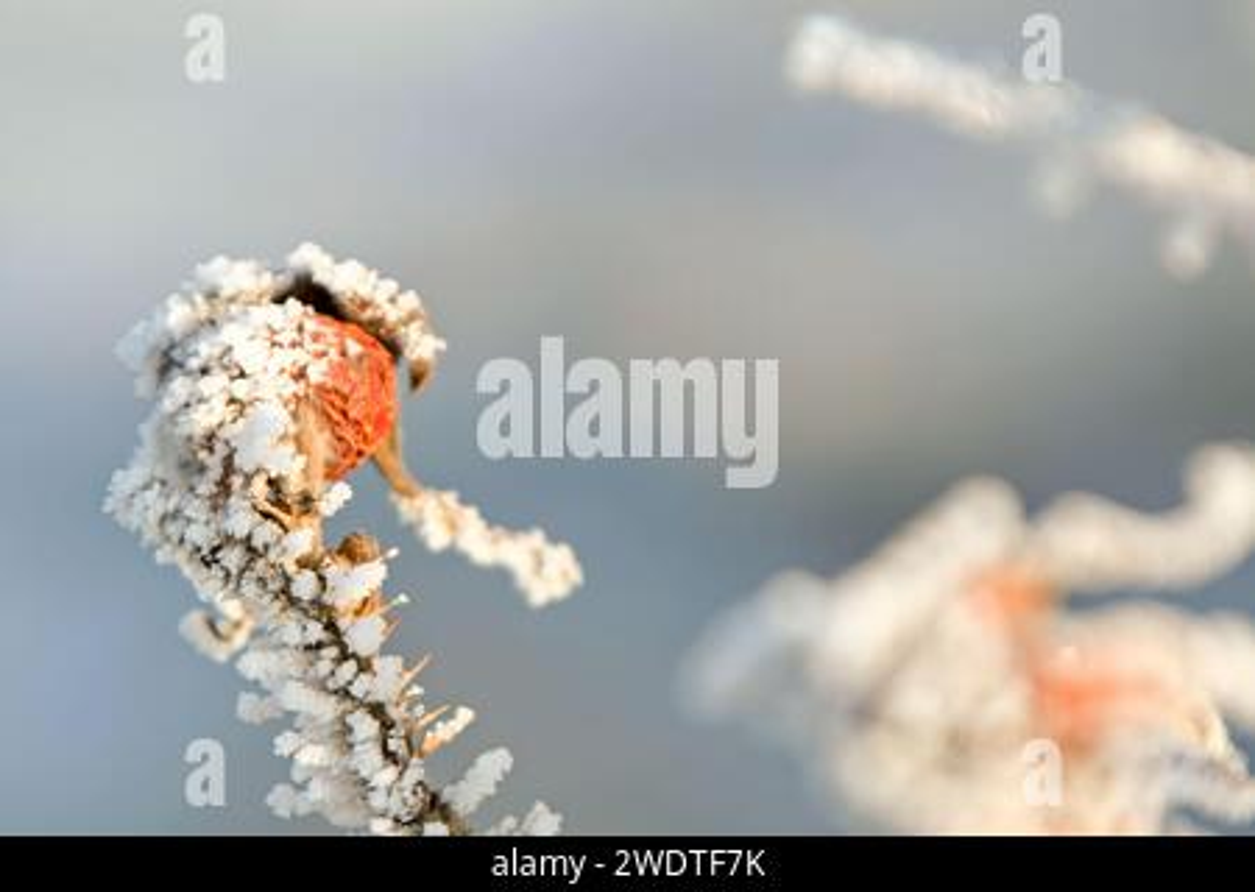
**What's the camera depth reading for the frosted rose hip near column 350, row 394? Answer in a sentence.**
Along the camera's viewing axis, the frosted rose hip near column 350, row 394 is 17.9 centimetres out.

